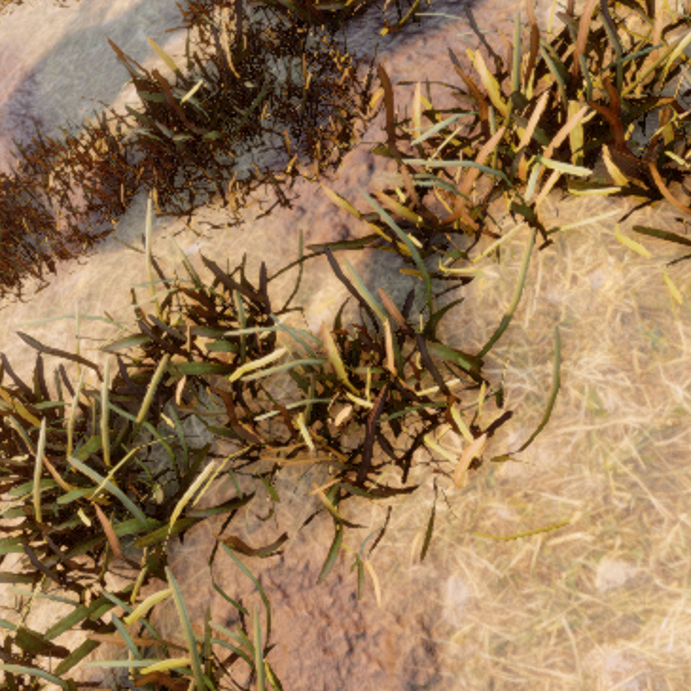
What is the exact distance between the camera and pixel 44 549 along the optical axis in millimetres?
4373

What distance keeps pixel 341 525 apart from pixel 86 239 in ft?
14.0

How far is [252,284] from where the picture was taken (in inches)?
212

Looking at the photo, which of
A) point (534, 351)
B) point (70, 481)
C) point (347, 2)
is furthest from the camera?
point (347, 2)

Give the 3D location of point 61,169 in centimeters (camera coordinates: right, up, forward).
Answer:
(-358, 220, 732)

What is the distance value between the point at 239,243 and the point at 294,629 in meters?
3.43

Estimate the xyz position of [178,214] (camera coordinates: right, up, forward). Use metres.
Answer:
(-1.74, 1.34, 6.14)

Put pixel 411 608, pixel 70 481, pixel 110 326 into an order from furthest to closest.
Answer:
pixel 110 326 → pixel 70 481 → pixel 411 608

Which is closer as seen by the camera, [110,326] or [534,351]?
[534,351]

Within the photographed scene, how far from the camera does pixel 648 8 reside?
509cm

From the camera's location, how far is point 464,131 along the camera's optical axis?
5.37 meters

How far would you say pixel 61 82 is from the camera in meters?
8.59

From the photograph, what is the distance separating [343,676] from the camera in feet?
11.7

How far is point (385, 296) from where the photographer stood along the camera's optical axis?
3514 mm

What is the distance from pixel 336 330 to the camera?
12.7ft

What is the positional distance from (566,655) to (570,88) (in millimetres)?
3762

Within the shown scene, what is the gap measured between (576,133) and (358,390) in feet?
7.53

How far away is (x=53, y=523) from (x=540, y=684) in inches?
135

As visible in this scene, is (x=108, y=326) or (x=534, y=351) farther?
(x=108, y=326)

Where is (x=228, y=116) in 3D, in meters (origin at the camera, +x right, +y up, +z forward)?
(-1.27, 2.42, 6.36)

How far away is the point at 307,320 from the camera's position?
4.98 metres

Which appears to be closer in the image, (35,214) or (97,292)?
(97,292)

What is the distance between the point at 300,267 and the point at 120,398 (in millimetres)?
1883
